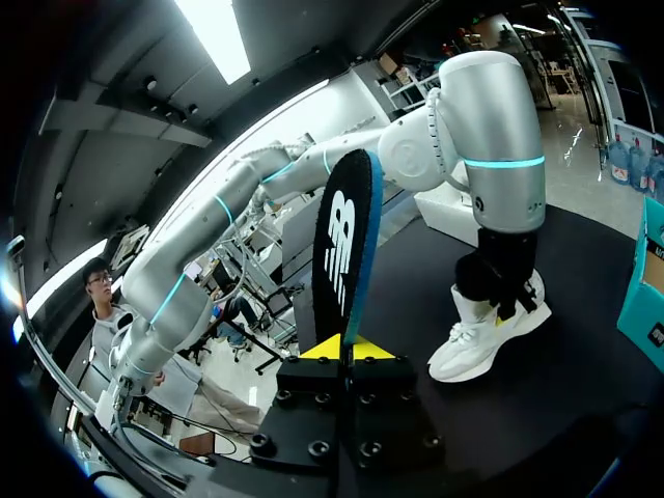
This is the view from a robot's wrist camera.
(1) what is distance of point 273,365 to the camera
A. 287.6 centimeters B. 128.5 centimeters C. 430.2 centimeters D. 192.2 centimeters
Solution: D. 192.2 centimeters
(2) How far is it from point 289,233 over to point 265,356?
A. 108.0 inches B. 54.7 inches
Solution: B. 54.7 inches
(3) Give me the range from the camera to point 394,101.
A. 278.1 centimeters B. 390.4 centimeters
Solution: B. 390.4 centimeters
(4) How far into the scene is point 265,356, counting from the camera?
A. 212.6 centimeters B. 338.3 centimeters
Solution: A. 212.6 centimeters
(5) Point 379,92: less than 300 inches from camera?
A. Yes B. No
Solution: A. Yes
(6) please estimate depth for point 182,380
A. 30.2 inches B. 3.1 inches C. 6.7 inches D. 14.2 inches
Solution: A. 30.2 inches
